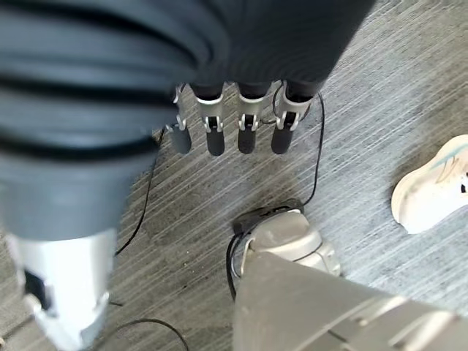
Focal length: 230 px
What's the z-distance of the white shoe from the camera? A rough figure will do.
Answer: 500 millimeters.
